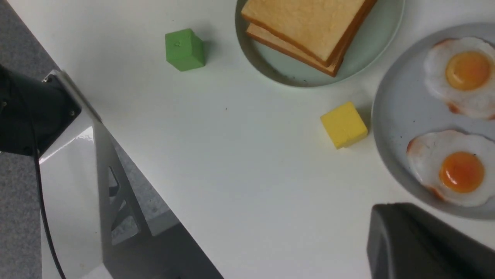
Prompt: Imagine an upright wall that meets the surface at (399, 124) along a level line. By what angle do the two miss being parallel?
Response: about 87°

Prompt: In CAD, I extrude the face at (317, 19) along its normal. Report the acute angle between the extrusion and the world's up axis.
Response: about 9°

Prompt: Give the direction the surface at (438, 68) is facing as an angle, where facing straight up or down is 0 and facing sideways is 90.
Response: about 8°

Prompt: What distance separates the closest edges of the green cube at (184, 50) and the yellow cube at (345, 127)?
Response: about 6.7 inches

